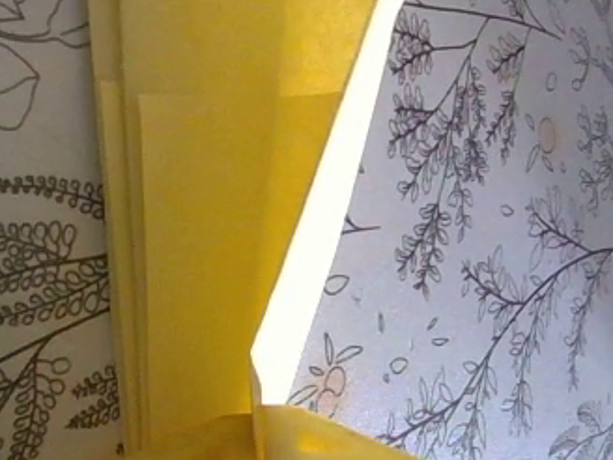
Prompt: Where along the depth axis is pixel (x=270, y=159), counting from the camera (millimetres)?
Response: Approximately 98 mm.

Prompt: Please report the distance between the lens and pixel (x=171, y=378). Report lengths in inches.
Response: Approximately 3.6 in.

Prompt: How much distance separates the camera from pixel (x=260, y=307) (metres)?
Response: Approximately 0.099 m.

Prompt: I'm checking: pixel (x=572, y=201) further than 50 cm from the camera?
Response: No.

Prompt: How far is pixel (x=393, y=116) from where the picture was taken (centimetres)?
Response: Approximately 13.1 cm.

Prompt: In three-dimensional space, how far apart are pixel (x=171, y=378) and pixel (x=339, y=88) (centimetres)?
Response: Approximately 4.5 cm.

